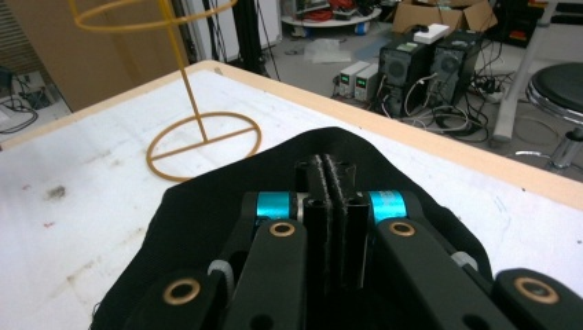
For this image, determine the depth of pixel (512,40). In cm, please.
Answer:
Around 225.1 centimetres
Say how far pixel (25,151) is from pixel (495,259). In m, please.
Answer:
Around 0.612 metres
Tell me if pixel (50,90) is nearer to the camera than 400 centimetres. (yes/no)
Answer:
Yes
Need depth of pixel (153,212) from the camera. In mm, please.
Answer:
Around 328 millimetres
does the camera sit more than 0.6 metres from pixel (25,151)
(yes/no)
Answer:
No
